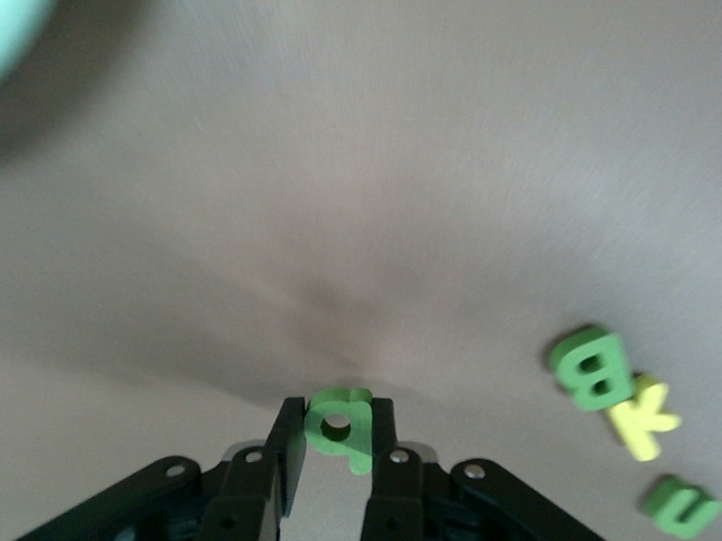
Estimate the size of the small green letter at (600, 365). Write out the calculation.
Actual size ≈ 2.5 cm
Opposite edges: (563, 384), (624, 354)
Size in the image = sqrt((624 - 563)^2 + (384 - 354)^2) = 68 px
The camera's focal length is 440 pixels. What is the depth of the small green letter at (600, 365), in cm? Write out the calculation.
Distance = focal length * actual size / size in the image = 440 * 2.5 / 68 = 16.2 cm
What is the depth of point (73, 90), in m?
0.137
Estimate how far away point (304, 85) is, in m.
0.138
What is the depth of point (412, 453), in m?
0.119
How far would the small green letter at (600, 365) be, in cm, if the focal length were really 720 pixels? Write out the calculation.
Distance = focal length * actual size / size in the image = 720 * 2.5 / 68 = 26.5 cm
